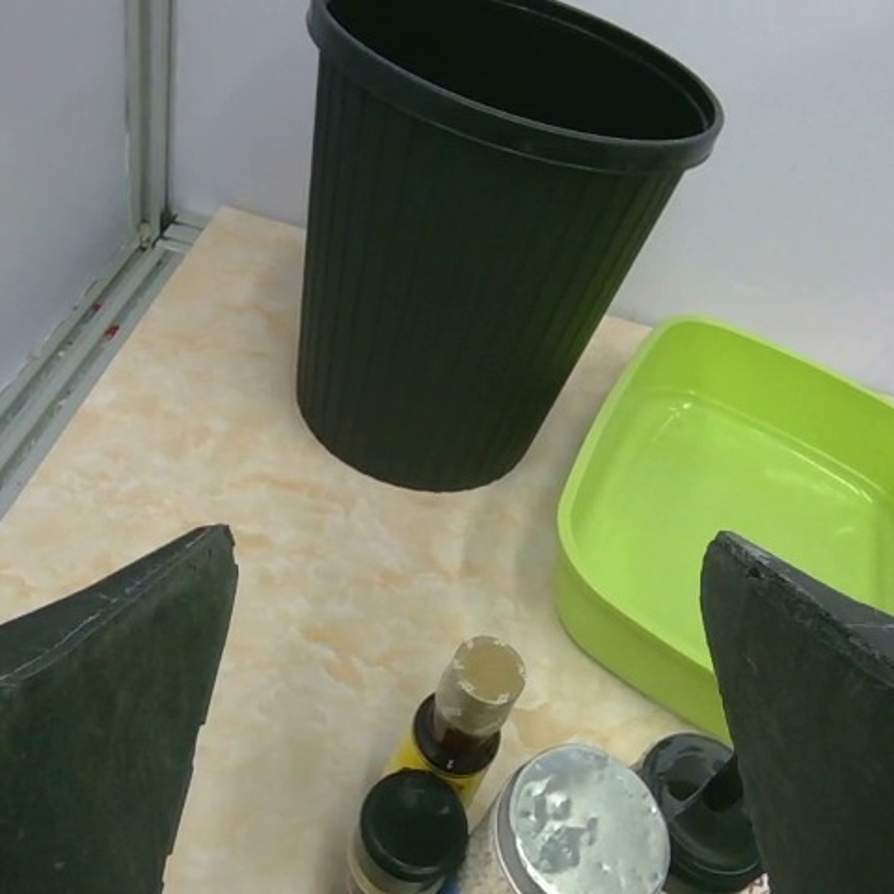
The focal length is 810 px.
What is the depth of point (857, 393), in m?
0.663
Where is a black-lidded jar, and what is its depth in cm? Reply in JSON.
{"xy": [410, 837], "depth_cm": 28.9}
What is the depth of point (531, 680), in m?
0.475
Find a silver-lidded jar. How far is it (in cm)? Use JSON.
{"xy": [570, 833], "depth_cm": 26.0}
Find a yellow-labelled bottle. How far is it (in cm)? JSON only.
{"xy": [455, 734], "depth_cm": 30.3}
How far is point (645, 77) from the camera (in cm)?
51.3
